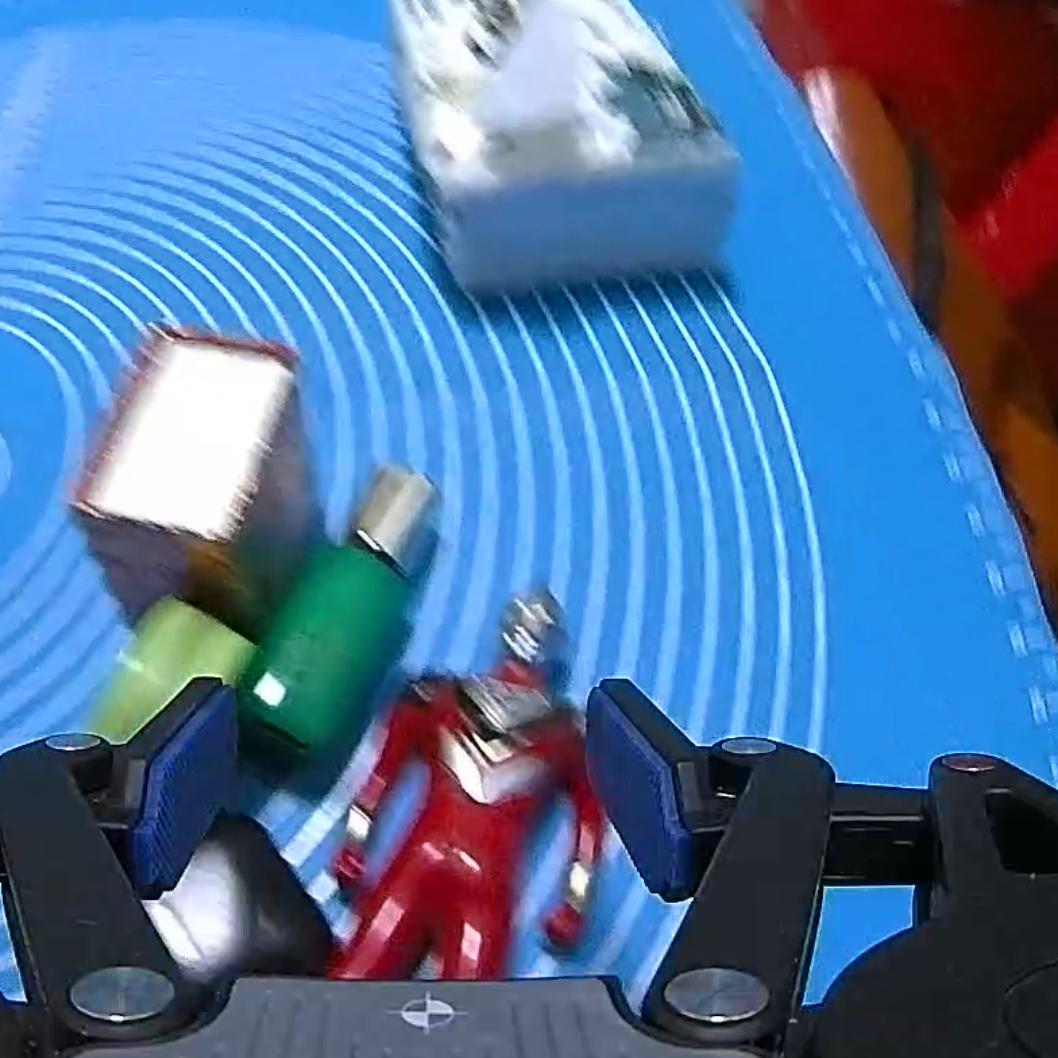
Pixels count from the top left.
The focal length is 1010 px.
Q1. Which is nearest the camera out of the tissue box at pixel <624, 189> and the silver cap at pixel <400, 512>?
(A) the tissue box
(B) the silver cap
A1. B

Q2. will need to grip the silver cap at pixel <400, 512>, how wide is it
(A) 7.4 centimeters
(B) 4.9 centimeters
(C) 2.1 centimeters
(D) 3.2 centimeters
A2. C

Q3. How far off is the green bottle at pixel <339, 633> from whoever took this picture?
(A) 21.8 centimeters
(B) 78.6 centimeters
(C) 149.3 centimeters
(D) 41.4 centimeters
A3. A

